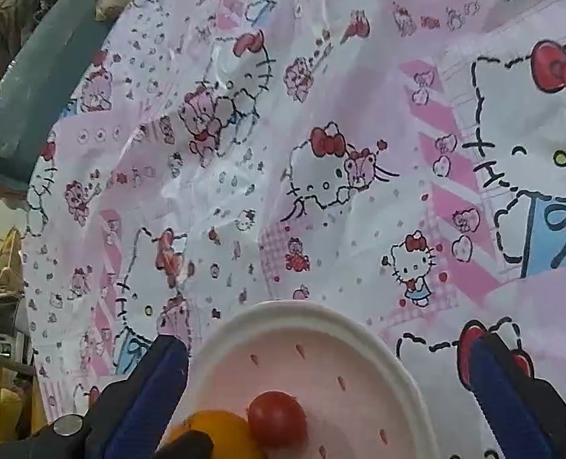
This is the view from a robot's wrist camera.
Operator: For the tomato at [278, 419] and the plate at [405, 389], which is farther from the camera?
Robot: The tomato.
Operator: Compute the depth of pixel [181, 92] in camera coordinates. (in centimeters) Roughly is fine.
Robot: 38 centimeters.
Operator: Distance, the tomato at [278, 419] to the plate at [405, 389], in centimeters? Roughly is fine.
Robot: 8 centimeters.
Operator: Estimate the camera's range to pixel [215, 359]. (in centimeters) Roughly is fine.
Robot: 26 centimeters.
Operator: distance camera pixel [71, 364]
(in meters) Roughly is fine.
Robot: 0.38 meters.
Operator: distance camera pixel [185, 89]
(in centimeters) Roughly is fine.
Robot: 38 centimeters.
